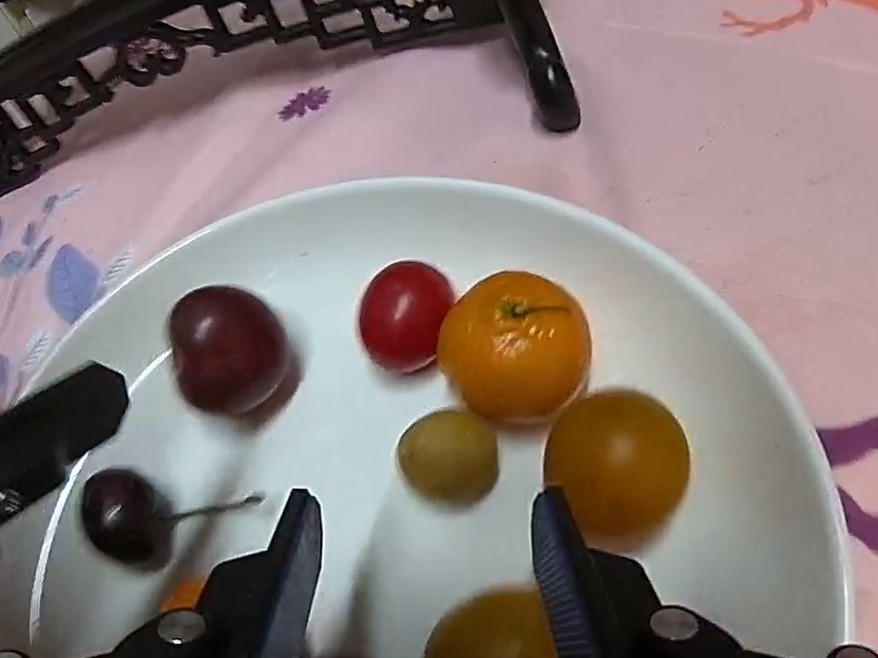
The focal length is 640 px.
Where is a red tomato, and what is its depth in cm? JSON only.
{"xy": [408, 299], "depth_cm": 17.8}
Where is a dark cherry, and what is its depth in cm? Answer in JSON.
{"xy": [231, 354], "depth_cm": 17.7}
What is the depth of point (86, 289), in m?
0.264
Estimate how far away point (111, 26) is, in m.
0.256
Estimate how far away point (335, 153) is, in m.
0.266
